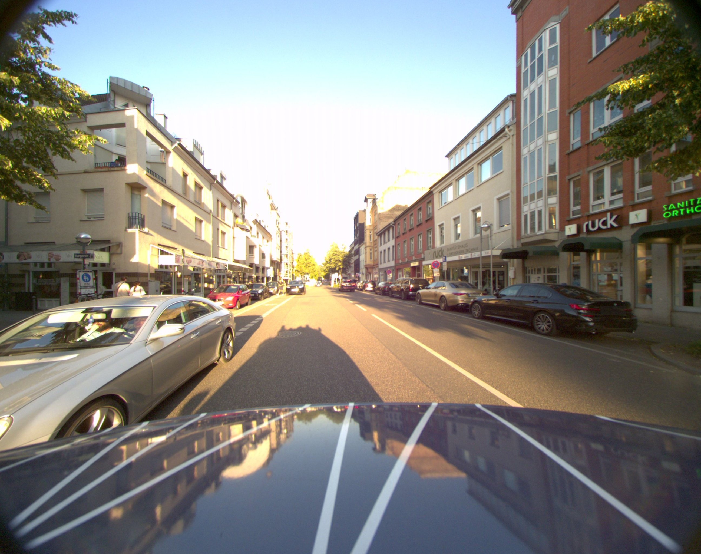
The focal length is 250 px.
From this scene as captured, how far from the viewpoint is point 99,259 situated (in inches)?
488

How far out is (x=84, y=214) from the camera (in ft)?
43.8

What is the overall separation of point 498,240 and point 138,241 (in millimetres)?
19873

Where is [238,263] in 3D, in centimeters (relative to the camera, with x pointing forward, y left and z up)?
(2948, 1354, 198)

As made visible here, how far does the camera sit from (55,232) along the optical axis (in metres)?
13.3

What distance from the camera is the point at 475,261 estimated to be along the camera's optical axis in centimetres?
1612

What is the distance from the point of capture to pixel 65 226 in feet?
43.3

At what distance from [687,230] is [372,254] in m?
42.5

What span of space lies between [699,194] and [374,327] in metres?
9.83

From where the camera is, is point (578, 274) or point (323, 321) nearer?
point (323, 321)

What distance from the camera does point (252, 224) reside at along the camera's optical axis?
115 feet

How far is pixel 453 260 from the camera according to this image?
17.2m

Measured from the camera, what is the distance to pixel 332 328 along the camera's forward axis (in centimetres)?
819

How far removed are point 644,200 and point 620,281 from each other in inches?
109

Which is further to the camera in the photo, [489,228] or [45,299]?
[45,299]

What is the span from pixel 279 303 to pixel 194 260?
6072 mm

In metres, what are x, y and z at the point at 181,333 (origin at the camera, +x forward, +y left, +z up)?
(3.43, 2.38, -0.75)

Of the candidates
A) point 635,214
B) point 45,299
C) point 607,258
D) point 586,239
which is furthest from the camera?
point 45,299

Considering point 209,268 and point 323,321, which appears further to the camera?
point 209,268

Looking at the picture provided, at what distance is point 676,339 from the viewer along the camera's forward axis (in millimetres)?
6657

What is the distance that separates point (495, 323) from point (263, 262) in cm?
3837

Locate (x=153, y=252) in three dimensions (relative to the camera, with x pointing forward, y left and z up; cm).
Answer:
(1394, 1124, 154)

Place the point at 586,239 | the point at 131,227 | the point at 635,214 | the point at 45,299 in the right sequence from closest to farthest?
the point at 635,214
the point at 586,239
the point at 131,227
the point at 45,299
